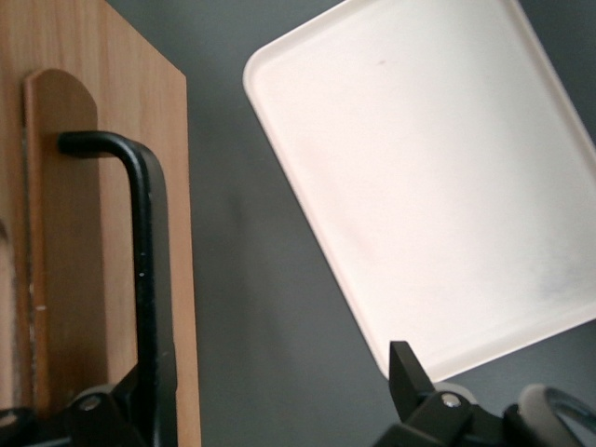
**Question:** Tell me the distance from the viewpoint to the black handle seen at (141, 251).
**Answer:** 11.4 cm

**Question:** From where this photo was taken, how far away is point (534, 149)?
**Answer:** 34.4 cm

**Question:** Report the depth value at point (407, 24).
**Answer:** 35.6 cm

